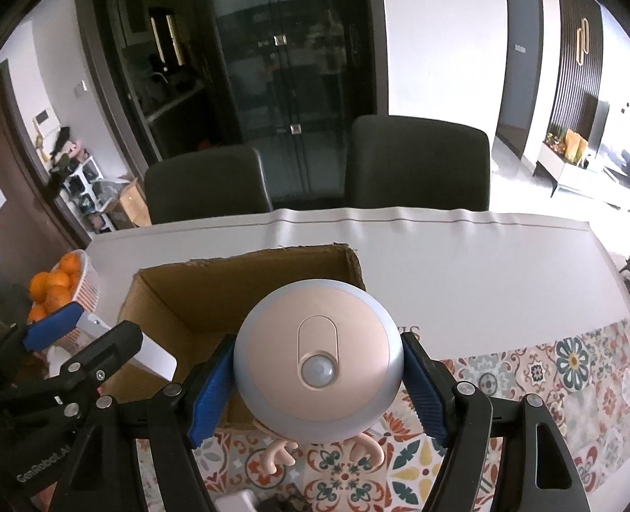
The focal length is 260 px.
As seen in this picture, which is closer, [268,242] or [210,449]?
[210,449]

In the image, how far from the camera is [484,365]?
263mm

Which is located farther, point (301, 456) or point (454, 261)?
point (454, 261)

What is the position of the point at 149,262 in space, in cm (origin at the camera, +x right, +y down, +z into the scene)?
(-35.7, 0.9, 47.5)

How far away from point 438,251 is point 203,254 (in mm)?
424

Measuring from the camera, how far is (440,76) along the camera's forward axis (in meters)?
0.864

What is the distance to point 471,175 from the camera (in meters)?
0.546

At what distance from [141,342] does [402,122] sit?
0.649 metres

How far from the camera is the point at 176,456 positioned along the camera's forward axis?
0.040 metres

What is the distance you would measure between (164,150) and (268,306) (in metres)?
2.080

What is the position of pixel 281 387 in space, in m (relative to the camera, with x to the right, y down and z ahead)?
(-0.011, 0.044, 0.079)

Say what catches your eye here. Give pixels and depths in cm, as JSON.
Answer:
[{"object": "round lamp", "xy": [317, 363], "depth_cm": 8.1}]

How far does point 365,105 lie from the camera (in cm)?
114.1

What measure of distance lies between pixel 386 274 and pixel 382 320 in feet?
0.981

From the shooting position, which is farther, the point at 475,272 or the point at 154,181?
the point at 154,181

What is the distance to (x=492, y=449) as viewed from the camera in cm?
18.6

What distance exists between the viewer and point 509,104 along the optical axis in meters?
2.215

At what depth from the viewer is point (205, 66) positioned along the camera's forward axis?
984mm
